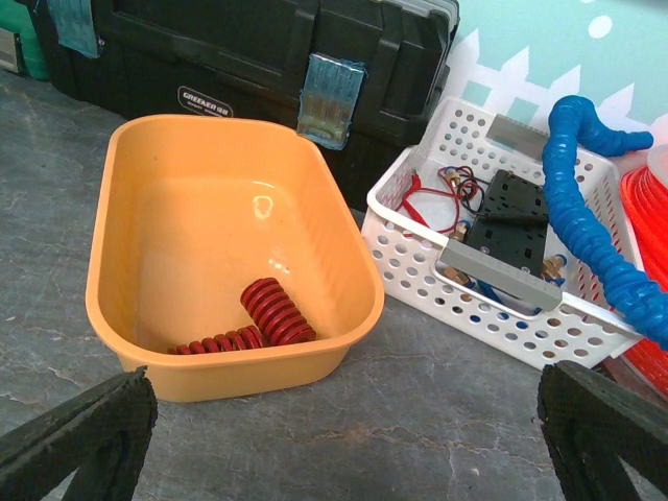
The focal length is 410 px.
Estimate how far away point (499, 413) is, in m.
0.280
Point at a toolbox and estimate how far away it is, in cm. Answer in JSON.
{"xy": [231, 57], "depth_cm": 34.2}
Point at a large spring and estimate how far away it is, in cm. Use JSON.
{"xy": [275, 313], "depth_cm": 26.5}
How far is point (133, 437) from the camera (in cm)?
8.7
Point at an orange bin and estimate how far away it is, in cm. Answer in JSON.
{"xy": [216, 204], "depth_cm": 36.6}
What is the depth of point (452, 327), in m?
0.327
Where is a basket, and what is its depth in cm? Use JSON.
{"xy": [582, 331], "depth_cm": 27.1}
